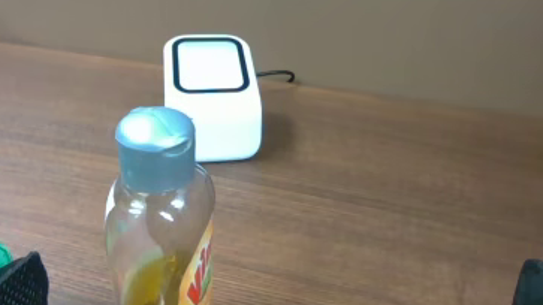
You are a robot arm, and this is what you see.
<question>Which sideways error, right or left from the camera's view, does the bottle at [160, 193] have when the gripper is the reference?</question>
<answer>left</answer>
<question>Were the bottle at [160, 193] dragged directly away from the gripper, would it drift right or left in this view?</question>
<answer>left</answer>
